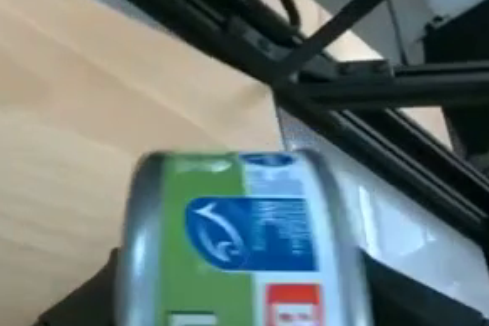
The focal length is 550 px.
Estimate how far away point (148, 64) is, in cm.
21.4
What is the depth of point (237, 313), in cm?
7.3
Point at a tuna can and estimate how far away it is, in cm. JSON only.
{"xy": [242, 306], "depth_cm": 7.3}
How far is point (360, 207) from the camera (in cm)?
35.8
